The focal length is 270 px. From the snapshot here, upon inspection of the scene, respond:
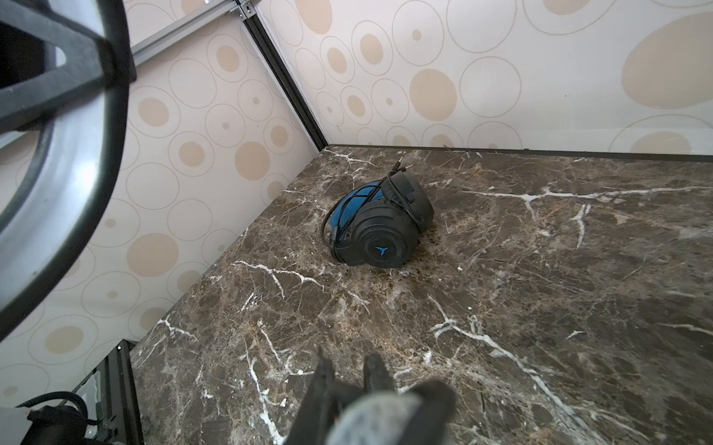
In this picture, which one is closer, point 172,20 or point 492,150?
point 492,150

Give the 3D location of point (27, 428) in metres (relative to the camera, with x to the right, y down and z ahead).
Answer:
(-0.430, 0.251, 0.354)

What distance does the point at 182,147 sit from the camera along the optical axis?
661 millimetres

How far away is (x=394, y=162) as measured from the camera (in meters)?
0.633

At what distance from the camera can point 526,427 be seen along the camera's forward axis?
259mm

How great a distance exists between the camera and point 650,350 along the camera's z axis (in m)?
0.256

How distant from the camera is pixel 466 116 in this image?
0.544m

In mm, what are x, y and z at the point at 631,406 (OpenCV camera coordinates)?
(230, 144, 240)

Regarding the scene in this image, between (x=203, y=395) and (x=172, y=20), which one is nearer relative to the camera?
(x=203, y=395)

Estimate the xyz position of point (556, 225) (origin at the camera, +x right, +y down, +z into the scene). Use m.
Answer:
(0.264, 0.004, 0.369)

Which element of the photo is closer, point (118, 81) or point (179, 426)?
point (118, 81)

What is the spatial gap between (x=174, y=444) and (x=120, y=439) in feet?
0.377

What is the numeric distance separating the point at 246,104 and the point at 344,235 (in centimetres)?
51.3

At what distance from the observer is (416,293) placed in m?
0.394

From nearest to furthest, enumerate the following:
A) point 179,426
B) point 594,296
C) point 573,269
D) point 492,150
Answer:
point 594,296 → point 573,269 → point 179,426 → point 492,150

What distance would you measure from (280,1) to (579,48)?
59.6 cm

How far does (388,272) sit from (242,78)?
0.636 m

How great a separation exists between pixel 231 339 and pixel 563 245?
53.6 centimetres

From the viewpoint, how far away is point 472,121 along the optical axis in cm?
54.1

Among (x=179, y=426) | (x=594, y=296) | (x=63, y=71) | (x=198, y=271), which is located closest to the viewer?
(x=63, y=71)

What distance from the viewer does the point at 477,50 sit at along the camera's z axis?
1.468ft

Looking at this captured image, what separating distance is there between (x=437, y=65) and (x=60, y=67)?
0.529 meters

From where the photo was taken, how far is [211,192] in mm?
726
